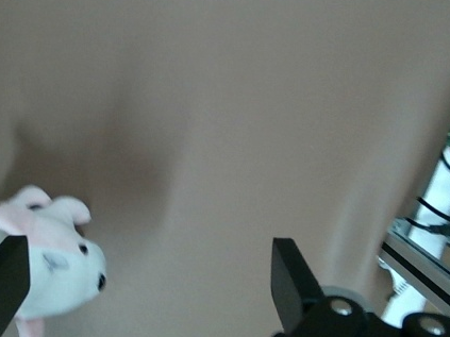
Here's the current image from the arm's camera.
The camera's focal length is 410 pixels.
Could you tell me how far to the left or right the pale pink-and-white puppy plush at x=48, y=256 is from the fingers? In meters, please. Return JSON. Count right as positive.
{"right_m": -0.117}
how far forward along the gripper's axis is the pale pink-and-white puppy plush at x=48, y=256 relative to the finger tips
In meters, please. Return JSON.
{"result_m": 0.230}
